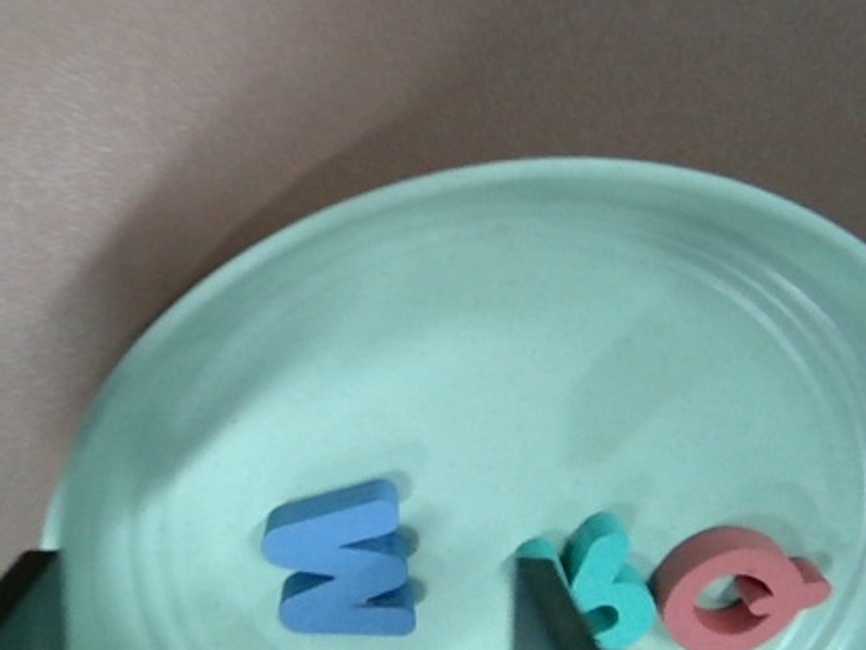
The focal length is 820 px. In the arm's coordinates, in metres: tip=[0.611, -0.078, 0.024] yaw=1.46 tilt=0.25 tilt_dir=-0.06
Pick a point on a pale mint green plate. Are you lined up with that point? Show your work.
Pale mint green plate: pixel (543, 343)
Where the gripper would land: (295, 541)
Gap right in the picture ≈ 0.054 m
Gap up in the picture ≈ 0.044 m
Picture right, in the arm's axes = (cos(yaw), sin(yaw)) = (cos(1.46), sin(1.46)) = (0.111, 0.994)
Picture up, in the arm's axes = (-sin(yaw), cos(yaw)) = (-0.994, 0.111)
Move = gap right × picture right + gap up × picture up = 0.054 × (0.111, 0.994) + 0.044 × (-0.994, 0.111) = (-0.038, 0.059) m
New position = tip + move = (0.611, -0.078) + (-0.038, 0.059) = (0.573, -0.019) m
Length of the move = √((-0.038)² + 0.059²) = 0.070 m
Lined up (within 0.02 m)? 0.070 ≥ 0.02, so no
